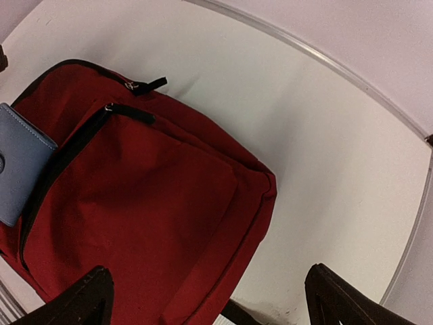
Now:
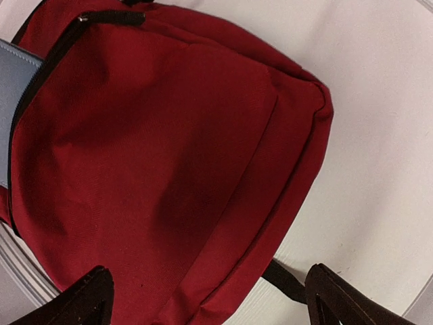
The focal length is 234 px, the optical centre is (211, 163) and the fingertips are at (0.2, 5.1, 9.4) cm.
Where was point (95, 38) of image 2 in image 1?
[115, 126]
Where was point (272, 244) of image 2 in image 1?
[231, 283]
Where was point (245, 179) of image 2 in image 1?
[214, 237]
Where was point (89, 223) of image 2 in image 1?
[103, 260]
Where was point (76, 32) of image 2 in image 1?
[102, 118]
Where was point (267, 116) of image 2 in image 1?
[230, 197]
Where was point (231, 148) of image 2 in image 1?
[206, 217]
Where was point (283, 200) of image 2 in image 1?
[239, 252]
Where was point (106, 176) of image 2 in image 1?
[120, 229]
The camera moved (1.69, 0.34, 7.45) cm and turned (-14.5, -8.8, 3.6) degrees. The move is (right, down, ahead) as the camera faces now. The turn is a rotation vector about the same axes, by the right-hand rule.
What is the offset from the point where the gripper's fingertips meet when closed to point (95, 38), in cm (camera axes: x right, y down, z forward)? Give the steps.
Same point in image 1: (115, 126)
Lens distortion: too large to triangulate
Estimated depth ≈ 13.4 cm
Right of the camera ≈ -8.1 cm
Down from the camera ≈ -8.7 cm
Offset = (right, down, depth) - fingertips = (-8.1, -8.7, 13.4) - (0.2, 5.1, 9.4) = (-8.3, -13.8, 4.0) cm
Between the fingers? no
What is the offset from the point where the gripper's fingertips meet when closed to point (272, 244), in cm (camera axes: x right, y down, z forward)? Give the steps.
Same point in image 1: (231, 283)
Lens distortion: too large to triangulate
Estimated depth ≈ 16.2 cm
Right of the camera ≈ 4.5 cm
Down from the camera ≈ 6.0 cm
Offset = (right, down, depth) - fingertips = (4.5, 6.0, 16.2) - (0.2, 5.1, 9.4) = (4.3, 0.9, 6.8) cm
Between the fingers? no
